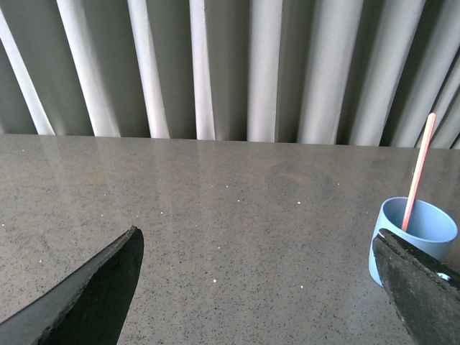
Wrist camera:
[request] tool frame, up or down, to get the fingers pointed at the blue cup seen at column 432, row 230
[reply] down
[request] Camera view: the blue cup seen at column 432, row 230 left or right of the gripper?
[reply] right
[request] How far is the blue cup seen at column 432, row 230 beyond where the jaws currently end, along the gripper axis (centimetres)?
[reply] 19.0cm
